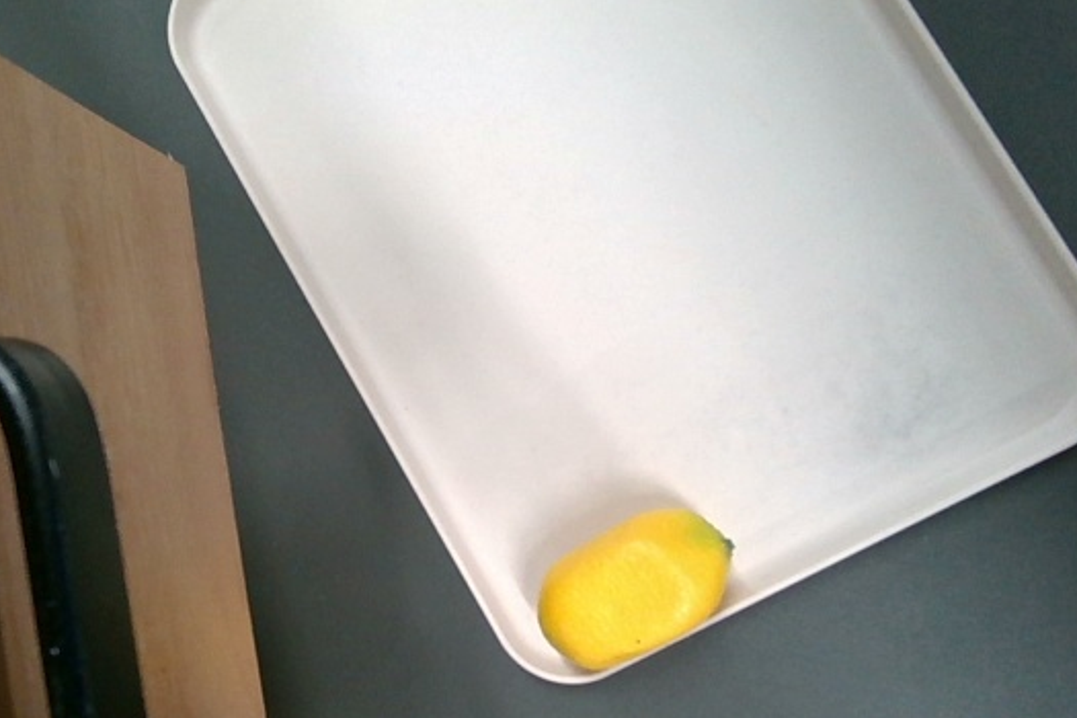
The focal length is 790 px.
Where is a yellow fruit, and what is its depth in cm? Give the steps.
Pixel: (632, 589)
Edges: (548, 639), (723, 536)
Size in pixels = sqrt((723 - 548)**2 + (639 - 536)**2) = 203 px
Actual size ~ 8.1 cm
Distance = focal length * actual size / size in pixels = 790 * 8.1 / 203 = 31.5 cm
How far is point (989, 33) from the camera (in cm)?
30.2
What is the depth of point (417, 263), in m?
0.363
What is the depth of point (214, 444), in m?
0.234
